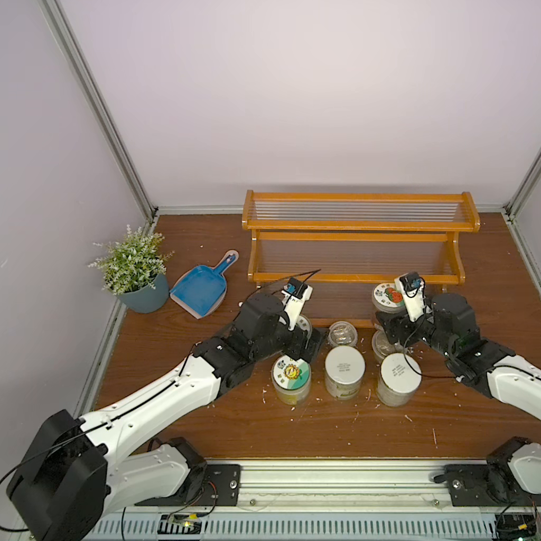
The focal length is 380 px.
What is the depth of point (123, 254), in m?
0.903
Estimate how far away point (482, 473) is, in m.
0.758
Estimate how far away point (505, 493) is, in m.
0.656
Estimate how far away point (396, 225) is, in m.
0.792
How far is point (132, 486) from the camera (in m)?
0.525
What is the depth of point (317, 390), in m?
0.867
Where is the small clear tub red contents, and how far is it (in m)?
(341, 333), 0.894 m
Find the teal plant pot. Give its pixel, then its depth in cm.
(150, 299), 91.5 cm
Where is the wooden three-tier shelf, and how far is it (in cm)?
(335, 241), 97.4 cm
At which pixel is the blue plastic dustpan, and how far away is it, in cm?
(200, 289), 104.8 cm
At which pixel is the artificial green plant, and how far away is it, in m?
(132, 262), 0.890 m
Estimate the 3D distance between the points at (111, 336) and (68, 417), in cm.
61.5
